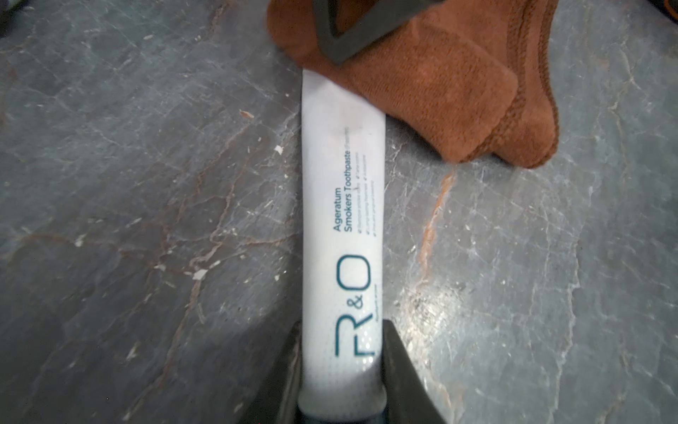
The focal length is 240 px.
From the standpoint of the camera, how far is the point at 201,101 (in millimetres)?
121

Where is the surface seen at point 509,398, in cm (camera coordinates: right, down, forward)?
(7.5, 7.9, 10.5)

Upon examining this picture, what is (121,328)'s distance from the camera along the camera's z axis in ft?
0.29

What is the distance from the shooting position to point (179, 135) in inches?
4.47

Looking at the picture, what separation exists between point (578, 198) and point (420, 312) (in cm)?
12.7

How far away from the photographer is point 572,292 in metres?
0.13

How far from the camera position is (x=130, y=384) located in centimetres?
8.5

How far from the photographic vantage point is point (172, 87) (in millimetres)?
120

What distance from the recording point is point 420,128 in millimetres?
118

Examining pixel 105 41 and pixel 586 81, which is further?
pixel 586 81

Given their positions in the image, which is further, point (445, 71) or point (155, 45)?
point (155, 45)

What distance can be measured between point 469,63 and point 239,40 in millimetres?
122

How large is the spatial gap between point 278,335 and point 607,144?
239mm

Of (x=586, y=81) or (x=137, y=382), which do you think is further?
(x=586, y=81)

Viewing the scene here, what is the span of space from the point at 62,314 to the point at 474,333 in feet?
0.55

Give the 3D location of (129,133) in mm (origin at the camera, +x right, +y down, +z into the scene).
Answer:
(-98, -32, 110)

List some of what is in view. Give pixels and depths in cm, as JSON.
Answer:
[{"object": "brown cloth", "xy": [421, 91], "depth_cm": 10.9}]

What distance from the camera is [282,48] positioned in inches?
5.33
